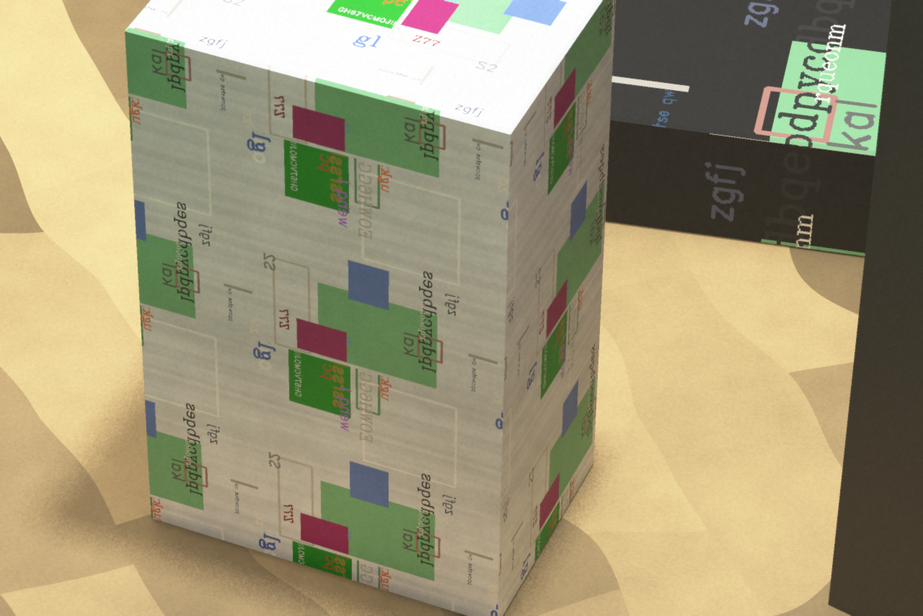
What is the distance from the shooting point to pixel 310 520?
939 mm

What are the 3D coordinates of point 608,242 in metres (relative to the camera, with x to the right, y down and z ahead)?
(0.041, -0.018, 1.051)

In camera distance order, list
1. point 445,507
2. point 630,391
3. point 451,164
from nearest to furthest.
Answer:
point 451,164 < point 445,507 < point 630,391

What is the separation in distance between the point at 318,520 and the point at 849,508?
0.430 feet

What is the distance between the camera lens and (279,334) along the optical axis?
90.4cm

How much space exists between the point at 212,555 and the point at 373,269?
112 millimetres

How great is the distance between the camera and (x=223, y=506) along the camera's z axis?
0.948 metres

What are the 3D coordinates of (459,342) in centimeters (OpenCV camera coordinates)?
(0.0, 0.8, 88.1)

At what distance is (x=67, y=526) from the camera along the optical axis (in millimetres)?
961

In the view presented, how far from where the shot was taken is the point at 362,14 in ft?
2.851

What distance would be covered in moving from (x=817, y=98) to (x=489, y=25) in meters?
0.198

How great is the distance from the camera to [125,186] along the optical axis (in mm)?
1067

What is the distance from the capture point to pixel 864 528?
920mm

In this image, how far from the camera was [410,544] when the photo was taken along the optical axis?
92.9cm

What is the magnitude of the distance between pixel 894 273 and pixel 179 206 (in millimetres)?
168

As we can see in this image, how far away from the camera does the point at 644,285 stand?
1037 mm

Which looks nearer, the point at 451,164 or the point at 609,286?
the point at 451,164

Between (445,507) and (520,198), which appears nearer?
(520,198)

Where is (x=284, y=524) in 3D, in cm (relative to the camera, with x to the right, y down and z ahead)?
(-4.4, 5.4, 94.4)

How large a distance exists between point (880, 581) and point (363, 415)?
0.134 m

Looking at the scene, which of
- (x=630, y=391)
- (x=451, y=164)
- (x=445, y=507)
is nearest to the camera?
(x=451, y=164)

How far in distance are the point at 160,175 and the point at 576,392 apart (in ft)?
0.415
